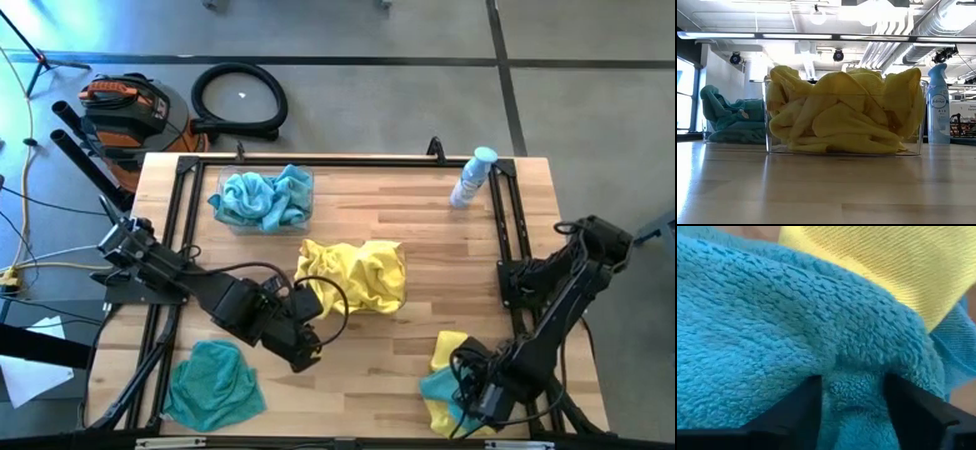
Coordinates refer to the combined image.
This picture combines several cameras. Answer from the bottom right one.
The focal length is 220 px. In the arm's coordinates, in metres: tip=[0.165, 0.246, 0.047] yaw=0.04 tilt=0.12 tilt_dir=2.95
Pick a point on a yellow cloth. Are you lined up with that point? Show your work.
Yellow cloth: at (906, 258)
Spot straight below the gripper: (857, 383)
Offset right in the picture ~ 0.024 m
Offset up in the picture ~ 0.060 m
Picture right, in the arm's axes = (cos(yaw), sin(yaw)) = (cos(0.04), sin(0.04)) = (0.999, 0.040)
Picture up, in the arm's axes = (-sin(yaw), cos(yaw)) = (-0.040, 0.999)
Move = offset right * picture right + offset up * picture up = 0.024 * (0.999, 0.040) + 0.060 * (-0.040, 0.999) = (0.022, 0.061) m
Target = tip + move = (0.165, 0.246) + (0.022, 0.061) = (0.187, 0.307) m
Distance to move = sqrt(0.022**2 + 0.061**2) = 0.065 m
Lined up (within 0.02 m)? 0.065 >= 0.02, so no
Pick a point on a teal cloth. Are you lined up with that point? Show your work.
Teal cloth: at (766, 339)
Spot straight below the gripper: (857, 383)
Offset right in the picture ~ -0.038 m
Offset up in the picture ~ 0.026 m
Picture right, in the arm's axes = (cos(yaw), sin(yaw)) = (cos(0.04), sin(0.04)) = (0.999, 0.040)
Picture up, in the arm's axes = (-sin(yaw), cos(yaw)) = (-0.040, 0.999)
Move = offset right * picture right + offset up * picture up = -0.038 * (0.999, 0.040) + 0.026 * (-0.040, 0.999) = (-0.039, 0.024) m
Target = tip + move = (0.165, 0.246) + (-0.039, 0.024) = (0.126, 0.270) m
Distance to move = sqrt((-0.039)**2 + 0.024**2) = 0.046 m
Lined up (within 0.02 m)? 0.046 >= 0.02, so no
